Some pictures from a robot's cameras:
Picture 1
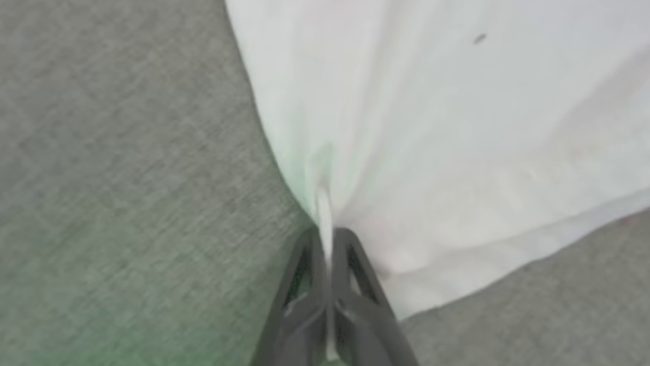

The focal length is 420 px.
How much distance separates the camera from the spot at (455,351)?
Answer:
9.7 cm.
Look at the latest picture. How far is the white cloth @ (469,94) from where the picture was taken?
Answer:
10.4 cm.
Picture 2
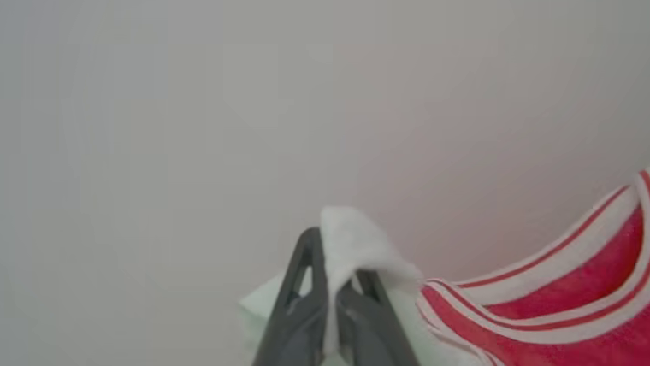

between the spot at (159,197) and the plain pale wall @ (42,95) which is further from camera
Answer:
The spot at (159,197).
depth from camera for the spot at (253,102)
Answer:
24.6 cm.
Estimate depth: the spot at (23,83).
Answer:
22.4 cm.
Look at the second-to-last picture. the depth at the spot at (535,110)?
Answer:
10.4 cm.
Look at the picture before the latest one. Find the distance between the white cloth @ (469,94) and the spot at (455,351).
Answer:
6.1 cm.
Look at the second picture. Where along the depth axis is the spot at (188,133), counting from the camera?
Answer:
24.7 cm.
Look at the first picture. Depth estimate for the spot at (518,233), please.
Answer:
10.1 cm.
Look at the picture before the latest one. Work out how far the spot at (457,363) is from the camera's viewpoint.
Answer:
9.7 cm.
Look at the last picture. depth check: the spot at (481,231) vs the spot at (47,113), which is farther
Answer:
The spot at (481,231).
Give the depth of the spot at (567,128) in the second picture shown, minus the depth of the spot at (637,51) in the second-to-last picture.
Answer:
17.8 cm.
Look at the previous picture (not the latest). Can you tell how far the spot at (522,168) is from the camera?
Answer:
10.3 cm.
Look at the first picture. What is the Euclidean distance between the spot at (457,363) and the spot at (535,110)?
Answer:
6.4 cm.
